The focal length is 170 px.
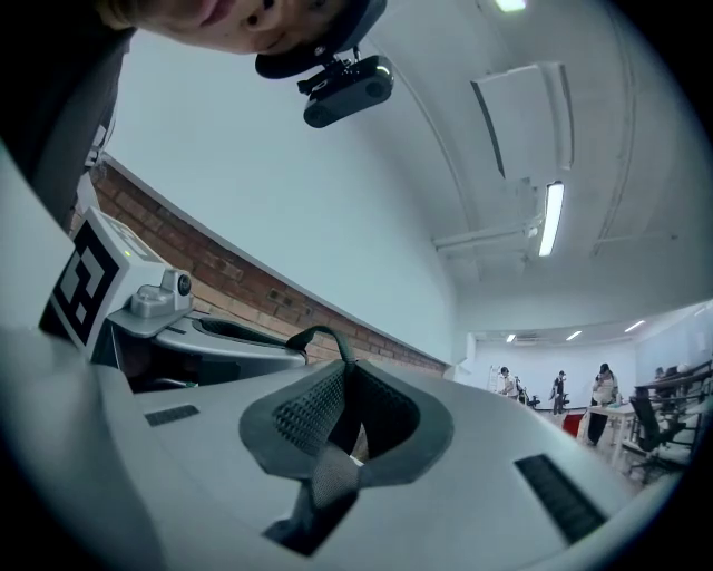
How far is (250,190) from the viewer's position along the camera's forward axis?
1.699 feet

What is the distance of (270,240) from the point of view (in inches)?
22.41

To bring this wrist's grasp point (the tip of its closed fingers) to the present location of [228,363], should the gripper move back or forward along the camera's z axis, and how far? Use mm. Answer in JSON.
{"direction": "back", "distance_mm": 24}

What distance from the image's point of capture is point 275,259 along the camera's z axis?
1.900 feet

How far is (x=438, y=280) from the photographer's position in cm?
200.7

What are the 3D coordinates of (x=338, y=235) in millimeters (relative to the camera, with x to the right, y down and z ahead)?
(-65, -226, 819)

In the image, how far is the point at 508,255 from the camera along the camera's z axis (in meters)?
2.04

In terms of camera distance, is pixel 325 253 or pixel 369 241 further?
pixel 369 241

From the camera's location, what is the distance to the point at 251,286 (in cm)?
61.7

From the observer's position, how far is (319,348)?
821mm

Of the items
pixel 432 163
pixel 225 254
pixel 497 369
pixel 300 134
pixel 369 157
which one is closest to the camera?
pixel 225 254

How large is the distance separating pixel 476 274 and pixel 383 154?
2.57 metres

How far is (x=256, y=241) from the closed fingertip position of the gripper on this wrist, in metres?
0.56

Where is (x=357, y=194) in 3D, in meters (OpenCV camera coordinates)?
(0.036, -0.528, 0.963)

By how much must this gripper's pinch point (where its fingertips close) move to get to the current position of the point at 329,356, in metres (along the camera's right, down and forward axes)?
(-0.111, 0.349, 0.754)

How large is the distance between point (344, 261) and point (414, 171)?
151.9 cm

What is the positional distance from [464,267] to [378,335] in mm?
2302

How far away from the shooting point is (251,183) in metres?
0.52

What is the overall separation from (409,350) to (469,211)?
6.079 feet

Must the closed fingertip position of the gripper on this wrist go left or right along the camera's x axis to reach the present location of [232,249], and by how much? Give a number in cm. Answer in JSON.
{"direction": "left", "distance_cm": 40.4}

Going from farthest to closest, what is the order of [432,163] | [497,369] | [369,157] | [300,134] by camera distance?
[497,369]
[432,163]
[369,157]
[300,134]

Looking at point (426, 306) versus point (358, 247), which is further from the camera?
point (426, 306)

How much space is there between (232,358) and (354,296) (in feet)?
2.58

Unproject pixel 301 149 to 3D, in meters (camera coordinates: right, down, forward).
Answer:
(-0.243, -0.642, 0.687)

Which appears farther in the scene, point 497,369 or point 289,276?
point 497,369

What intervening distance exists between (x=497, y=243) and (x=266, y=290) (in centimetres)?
280.2

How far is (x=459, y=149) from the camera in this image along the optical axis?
1320 millimetres
